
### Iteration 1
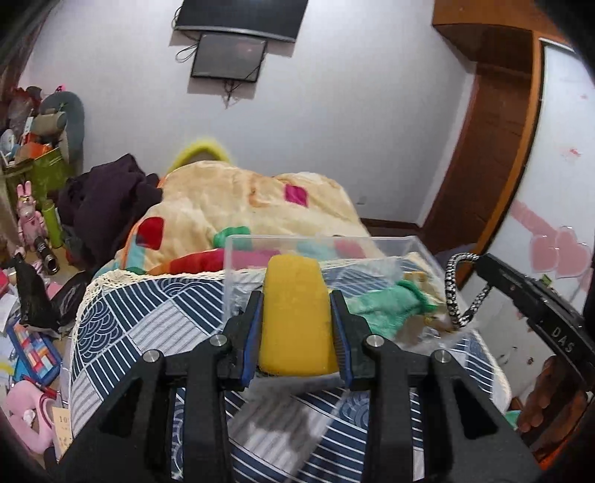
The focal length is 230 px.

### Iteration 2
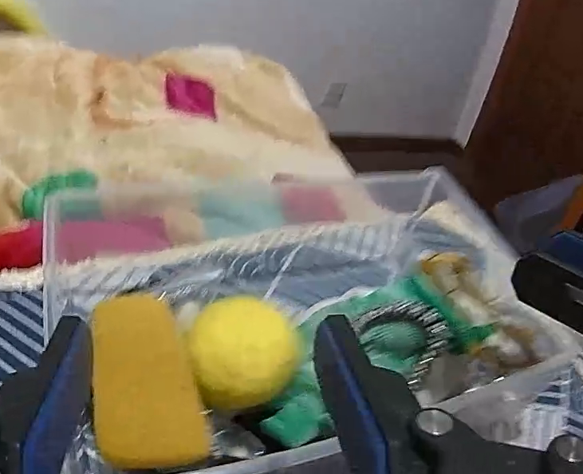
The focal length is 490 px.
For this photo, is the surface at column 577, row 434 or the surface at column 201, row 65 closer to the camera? The surface at column 577, row 434
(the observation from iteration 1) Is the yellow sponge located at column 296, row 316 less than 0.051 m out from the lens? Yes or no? No
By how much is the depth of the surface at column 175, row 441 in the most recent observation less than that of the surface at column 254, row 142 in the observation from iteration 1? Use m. 1.18 m
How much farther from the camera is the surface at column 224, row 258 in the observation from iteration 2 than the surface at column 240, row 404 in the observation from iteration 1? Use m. 0.15 m
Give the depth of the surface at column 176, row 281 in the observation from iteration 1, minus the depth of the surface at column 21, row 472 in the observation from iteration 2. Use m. 0.20 m
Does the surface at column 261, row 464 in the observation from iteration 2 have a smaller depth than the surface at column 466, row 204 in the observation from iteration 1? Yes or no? Yes
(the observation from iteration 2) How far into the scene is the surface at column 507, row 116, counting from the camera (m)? 2.11 m
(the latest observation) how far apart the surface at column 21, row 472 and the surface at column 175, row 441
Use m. 0.09 m
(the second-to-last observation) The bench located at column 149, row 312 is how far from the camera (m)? 0.21 m
